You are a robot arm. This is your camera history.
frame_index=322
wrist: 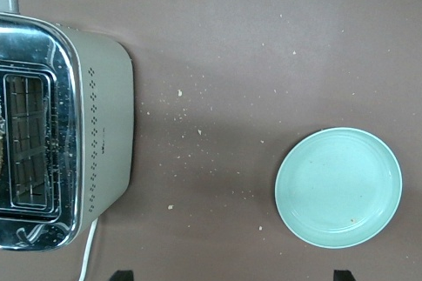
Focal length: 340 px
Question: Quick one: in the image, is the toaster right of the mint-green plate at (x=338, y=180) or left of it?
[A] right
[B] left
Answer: [B]

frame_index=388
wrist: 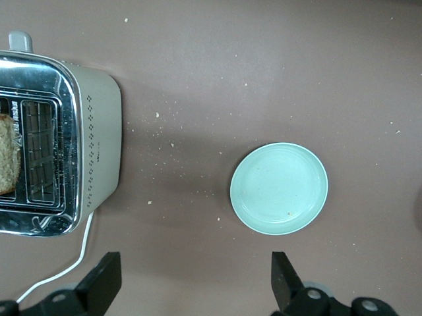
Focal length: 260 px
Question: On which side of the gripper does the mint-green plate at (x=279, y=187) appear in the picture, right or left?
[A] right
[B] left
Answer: [A]

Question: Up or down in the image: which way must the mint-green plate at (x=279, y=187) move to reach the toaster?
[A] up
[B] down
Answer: [A]

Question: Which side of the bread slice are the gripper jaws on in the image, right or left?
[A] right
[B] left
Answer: [A]

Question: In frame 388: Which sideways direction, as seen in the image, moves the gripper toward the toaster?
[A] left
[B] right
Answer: [A]

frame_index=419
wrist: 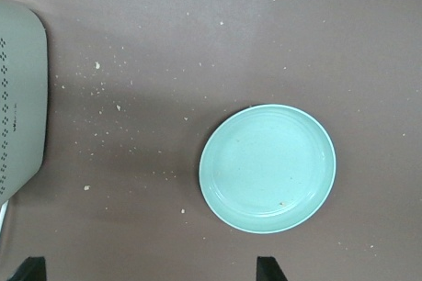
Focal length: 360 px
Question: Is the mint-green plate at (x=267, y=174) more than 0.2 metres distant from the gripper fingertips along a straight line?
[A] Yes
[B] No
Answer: [A]

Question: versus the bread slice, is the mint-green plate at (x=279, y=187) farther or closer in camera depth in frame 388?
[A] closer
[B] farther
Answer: [B]

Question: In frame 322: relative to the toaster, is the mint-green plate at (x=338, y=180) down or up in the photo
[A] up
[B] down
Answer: [B]

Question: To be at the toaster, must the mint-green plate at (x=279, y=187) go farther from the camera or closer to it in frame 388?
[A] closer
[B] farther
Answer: [A]

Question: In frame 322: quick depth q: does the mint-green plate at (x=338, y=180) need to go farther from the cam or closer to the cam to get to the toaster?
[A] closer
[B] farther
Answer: [A]

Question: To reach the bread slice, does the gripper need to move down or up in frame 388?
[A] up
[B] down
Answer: [A]

